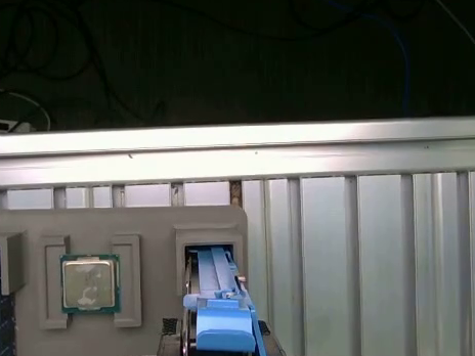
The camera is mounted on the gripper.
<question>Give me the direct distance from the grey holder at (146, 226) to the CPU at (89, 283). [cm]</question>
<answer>5.1cm.</answer>
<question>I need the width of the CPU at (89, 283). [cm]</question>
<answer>3.7cm.</answer>
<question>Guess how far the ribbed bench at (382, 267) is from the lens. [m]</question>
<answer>0.281m.</answer>
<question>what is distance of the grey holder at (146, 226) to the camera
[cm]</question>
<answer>26.7cm.</answer>
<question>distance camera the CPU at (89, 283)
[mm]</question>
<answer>255mm.</answer>
